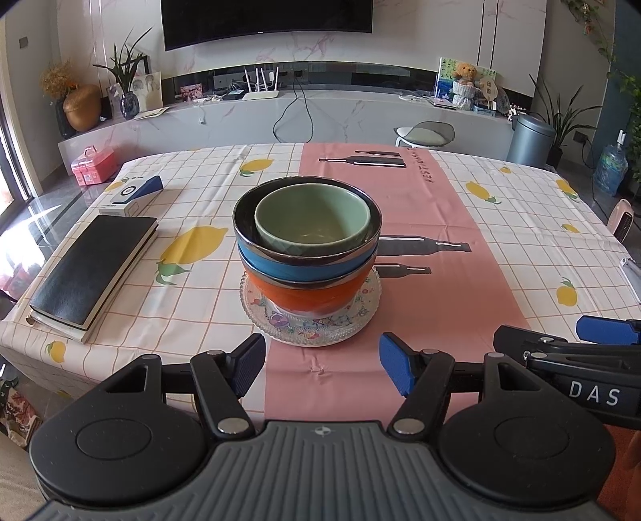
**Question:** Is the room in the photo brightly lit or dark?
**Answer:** The room is brightly lit.

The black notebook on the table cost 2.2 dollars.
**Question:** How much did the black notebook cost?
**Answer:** The black notebook cost 2.2 dollars.

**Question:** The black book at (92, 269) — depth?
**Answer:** 31.5 cm

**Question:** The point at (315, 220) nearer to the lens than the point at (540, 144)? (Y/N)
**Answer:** Y

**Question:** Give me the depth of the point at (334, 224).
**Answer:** 27.9 cm

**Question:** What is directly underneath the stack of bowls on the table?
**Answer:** A patterned plate is underneath the stack of bowls.

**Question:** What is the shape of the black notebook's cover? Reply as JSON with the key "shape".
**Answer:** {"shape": "rectangular"}

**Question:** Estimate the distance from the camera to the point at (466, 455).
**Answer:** 4.6 cm

